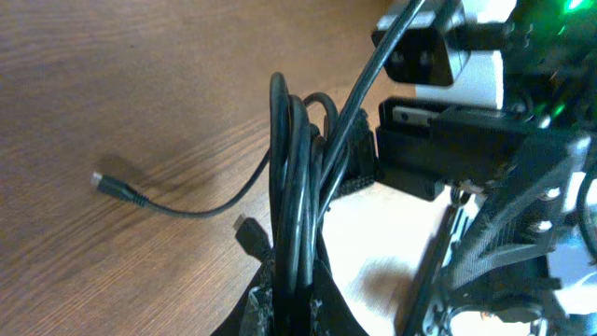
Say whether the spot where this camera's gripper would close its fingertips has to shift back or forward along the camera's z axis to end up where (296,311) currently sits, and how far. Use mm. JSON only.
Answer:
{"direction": "back", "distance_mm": 18}

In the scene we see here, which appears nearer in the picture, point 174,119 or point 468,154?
point 468,154

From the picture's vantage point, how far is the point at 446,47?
14.7 centimetres

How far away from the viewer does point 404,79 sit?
0.186 metres

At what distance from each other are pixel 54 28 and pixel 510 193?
14.77 inches

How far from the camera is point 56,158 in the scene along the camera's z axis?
0.800 ft

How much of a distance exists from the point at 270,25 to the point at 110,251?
37.0 cm

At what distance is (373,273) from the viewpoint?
0.417 m

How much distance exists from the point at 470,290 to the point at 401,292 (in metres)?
0.092

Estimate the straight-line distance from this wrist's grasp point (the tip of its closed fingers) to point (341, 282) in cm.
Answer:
30.9

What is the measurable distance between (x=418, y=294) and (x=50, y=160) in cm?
48.0

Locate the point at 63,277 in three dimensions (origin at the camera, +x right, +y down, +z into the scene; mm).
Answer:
(-175, 81, 223)

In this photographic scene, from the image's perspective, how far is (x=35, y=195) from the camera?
0.750 ft

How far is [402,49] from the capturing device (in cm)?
16.7

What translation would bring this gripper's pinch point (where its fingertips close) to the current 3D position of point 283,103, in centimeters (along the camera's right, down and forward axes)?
(-0.5, -5.6, 0.9)

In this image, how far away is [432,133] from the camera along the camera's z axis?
0.190 metres

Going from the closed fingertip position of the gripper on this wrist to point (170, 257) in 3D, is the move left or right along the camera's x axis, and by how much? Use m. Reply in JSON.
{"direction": "left", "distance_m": 0.115}

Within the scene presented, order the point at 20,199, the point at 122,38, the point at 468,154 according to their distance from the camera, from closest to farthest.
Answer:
the point at 468,154
the point at 20,199
the point at 122,38

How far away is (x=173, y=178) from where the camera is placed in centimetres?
29.5

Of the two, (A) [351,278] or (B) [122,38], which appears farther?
(A) [351,278]

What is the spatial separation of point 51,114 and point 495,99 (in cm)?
33.2

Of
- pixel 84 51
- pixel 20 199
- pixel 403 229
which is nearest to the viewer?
pixel 20 199

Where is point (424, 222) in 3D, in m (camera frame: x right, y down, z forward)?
(0.222, 0.095, 0.534)

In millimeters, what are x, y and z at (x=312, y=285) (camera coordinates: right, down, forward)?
(3, 30, 79)

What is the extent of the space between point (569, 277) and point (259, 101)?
409 mm

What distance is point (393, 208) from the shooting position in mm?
490

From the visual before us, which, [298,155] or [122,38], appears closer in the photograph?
[298,155]
